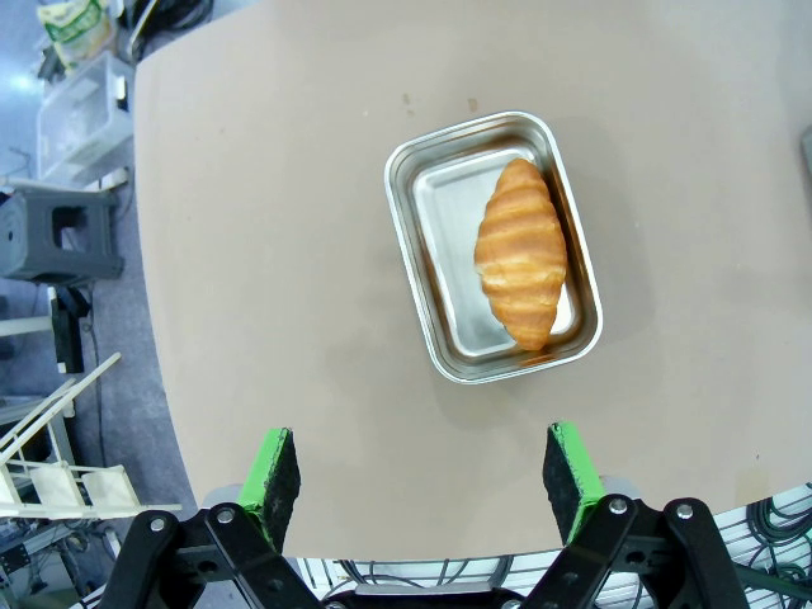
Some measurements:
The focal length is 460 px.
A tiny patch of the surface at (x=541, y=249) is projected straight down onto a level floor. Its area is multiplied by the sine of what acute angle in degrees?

83

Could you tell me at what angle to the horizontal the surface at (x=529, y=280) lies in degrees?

24

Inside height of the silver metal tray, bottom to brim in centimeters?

5.4

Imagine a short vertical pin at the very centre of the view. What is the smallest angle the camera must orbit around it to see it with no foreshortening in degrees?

76

